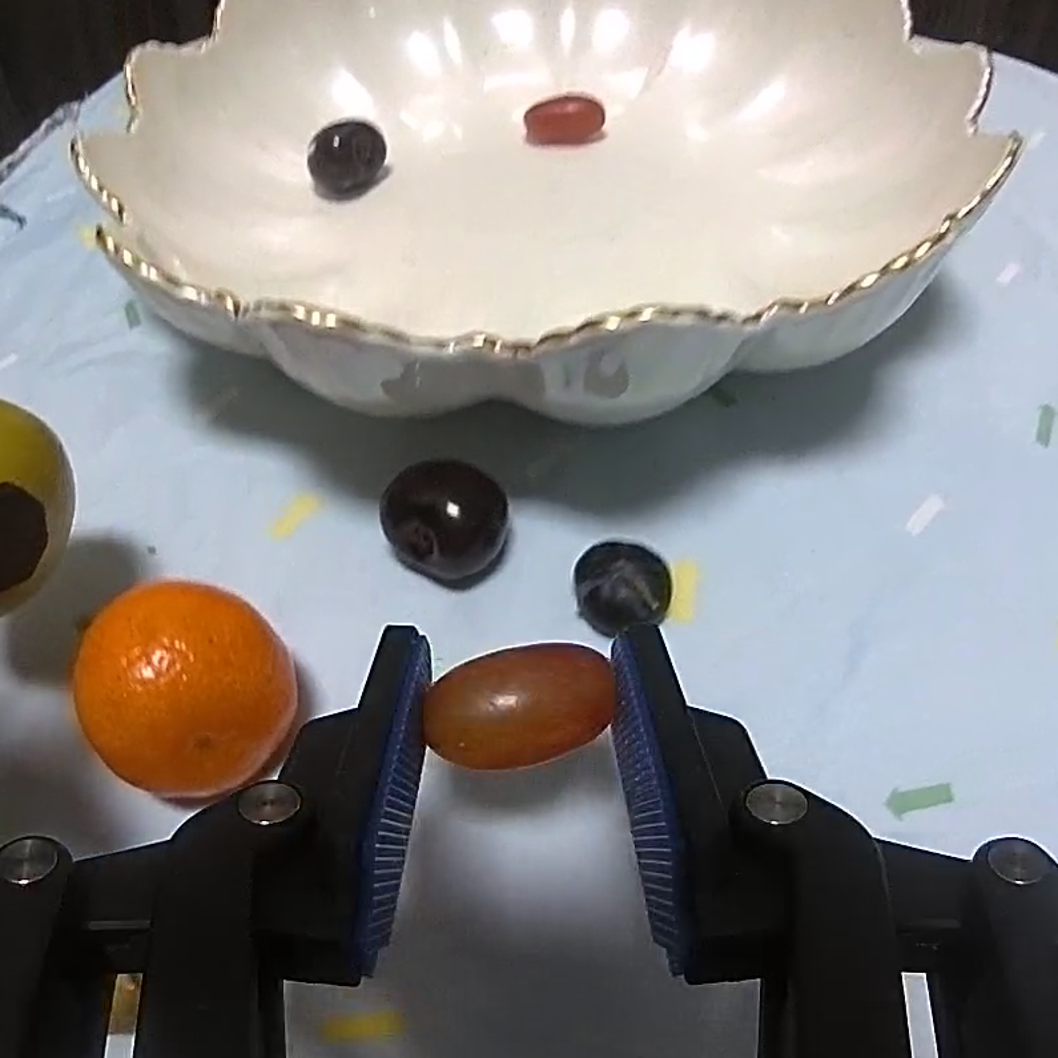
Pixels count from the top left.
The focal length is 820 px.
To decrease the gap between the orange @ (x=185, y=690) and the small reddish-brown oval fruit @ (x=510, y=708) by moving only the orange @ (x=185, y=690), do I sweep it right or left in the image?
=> right
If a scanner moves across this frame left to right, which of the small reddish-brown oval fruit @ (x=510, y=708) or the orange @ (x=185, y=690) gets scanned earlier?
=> the orange
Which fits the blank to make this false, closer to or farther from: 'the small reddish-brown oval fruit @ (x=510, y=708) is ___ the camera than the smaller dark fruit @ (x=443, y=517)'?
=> farther from
